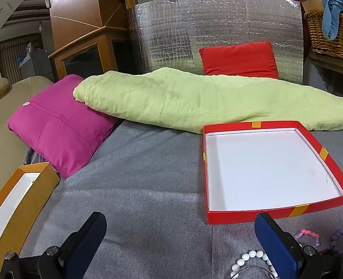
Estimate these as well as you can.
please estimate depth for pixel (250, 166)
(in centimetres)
Roughly 30.4cm
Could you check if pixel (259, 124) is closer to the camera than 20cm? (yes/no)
No
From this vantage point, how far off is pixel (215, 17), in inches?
Roughly 30.5in
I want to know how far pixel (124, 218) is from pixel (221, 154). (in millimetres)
Roughly 227mm
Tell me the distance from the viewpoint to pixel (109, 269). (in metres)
Roughly 0.177m
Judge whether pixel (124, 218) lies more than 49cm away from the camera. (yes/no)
No
